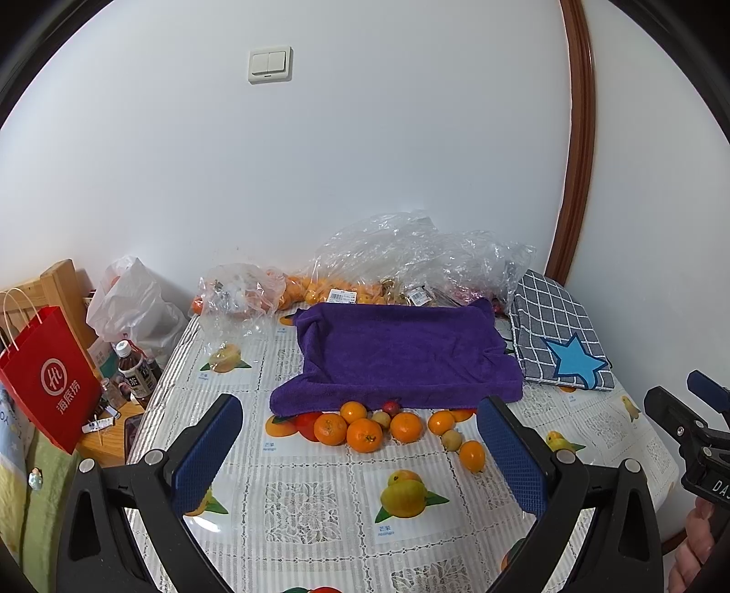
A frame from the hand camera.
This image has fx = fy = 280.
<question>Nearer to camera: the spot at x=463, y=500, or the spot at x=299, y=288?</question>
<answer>spot at x=463, y=500</answer>
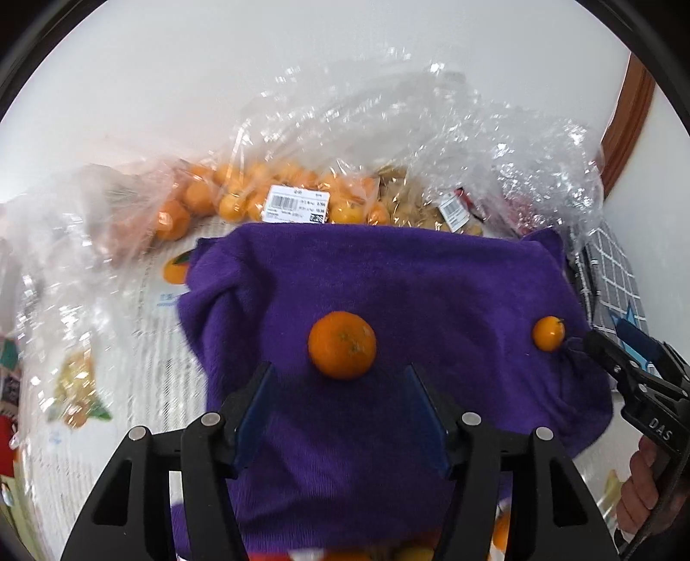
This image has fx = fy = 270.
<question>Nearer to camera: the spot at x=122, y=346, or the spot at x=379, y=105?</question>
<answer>spot at x=122, y=346</answer>
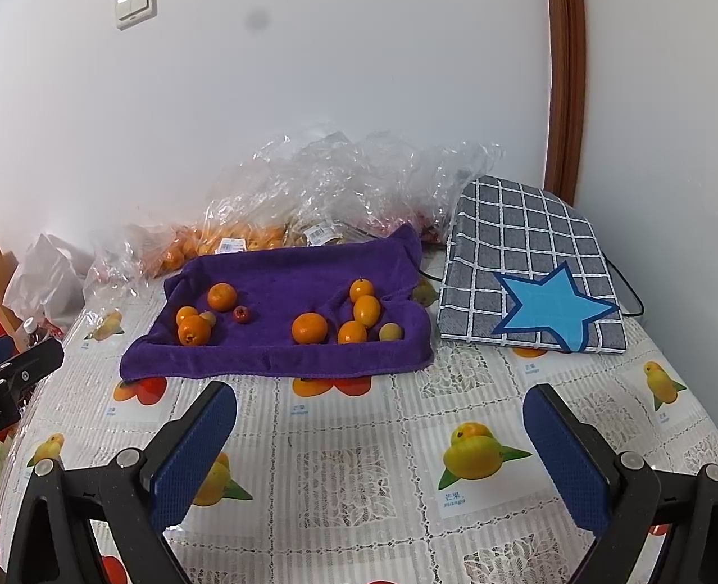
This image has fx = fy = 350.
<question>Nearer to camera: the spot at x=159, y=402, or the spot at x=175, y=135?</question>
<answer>spot at x=159, y=402</answer>
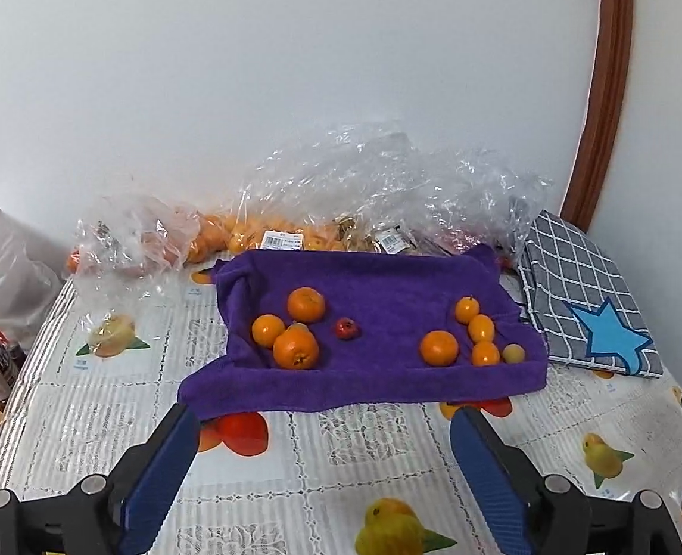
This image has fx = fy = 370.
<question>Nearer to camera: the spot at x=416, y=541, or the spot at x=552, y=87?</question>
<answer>spot at x=416, y=541</answer>
